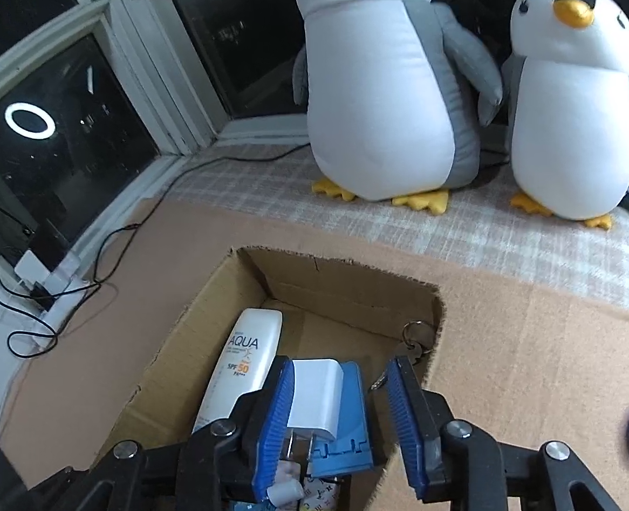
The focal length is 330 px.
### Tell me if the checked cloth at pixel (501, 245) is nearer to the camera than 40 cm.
yes

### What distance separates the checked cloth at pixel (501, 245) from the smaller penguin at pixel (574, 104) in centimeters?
Just about 14 cm.

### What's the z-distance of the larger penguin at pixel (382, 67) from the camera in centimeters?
That's 23 cm.

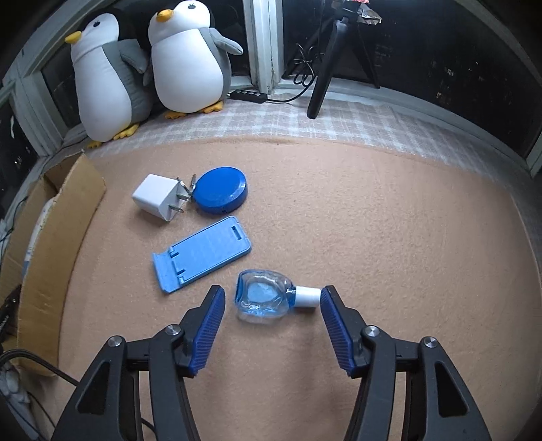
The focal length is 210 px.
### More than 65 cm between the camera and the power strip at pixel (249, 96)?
no

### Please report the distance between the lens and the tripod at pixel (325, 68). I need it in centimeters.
Approximately 21 cm.

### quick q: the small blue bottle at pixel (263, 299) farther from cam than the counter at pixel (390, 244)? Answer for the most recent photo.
no

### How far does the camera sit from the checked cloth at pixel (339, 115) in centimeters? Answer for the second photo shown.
The checked cloth at pixel (339, 115) sits about 27 cm away.

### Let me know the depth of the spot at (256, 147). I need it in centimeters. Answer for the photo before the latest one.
The camera is 52 cm from the spot at (256, 147).

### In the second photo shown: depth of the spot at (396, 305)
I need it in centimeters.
Depth: 13 cm.

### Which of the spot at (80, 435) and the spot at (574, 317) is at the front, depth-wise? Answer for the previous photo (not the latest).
The spot at (574, 317).

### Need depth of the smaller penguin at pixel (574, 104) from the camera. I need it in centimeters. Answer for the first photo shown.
I'd estimate 17 cm.

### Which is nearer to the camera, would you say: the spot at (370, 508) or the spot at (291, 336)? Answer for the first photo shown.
The closer one is the spot at (370, 508).

